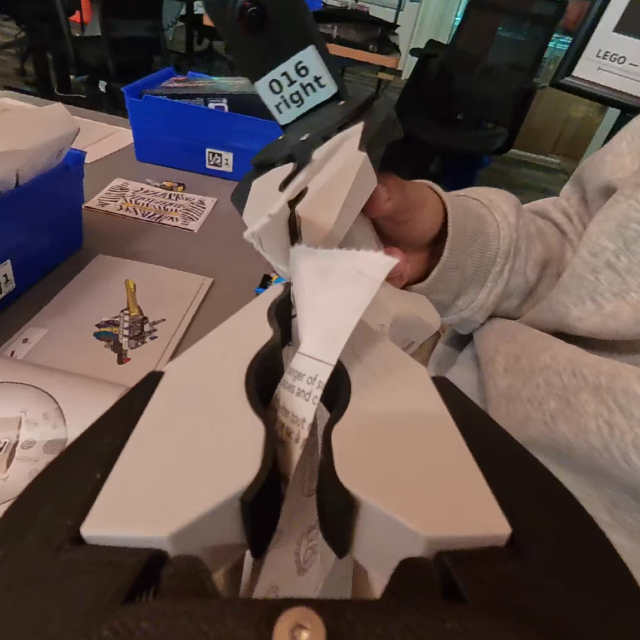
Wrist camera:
Seen from the camera, of pixel (596, 236) and pixel (353, 291) the further one is pixel (596, 236).
Seen from the camera, of pixel (303, 141) and pixel (293, 620) the further one is pixel (303, 141).
The distance from the camera to pixel (533, 120) is 420.3 centimeters.
The distance between the camera and pixel (244, 160) comes out to 68.6 centimeters.
From the viewpoint of this photo, pixel (552, 279) is 34.6 centimeters away.
The Euclidean distance from pixel (303, 141) to pixel (552, 279) measures 22.5 centimeters.
